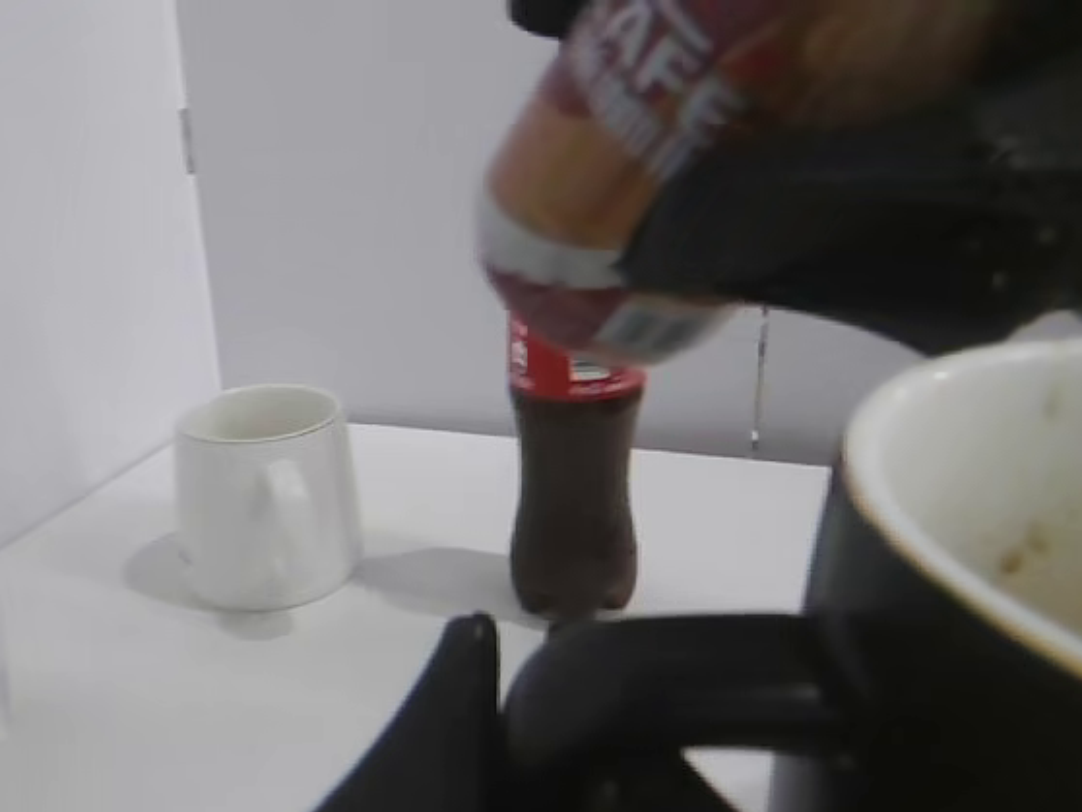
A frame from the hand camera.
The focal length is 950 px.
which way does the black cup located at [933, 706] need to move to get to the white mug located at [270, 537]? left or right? left
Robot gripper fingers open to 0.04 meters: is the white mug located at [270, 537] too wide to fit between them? yes
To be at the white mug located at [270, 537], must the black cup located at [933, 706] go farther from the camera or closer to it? farther
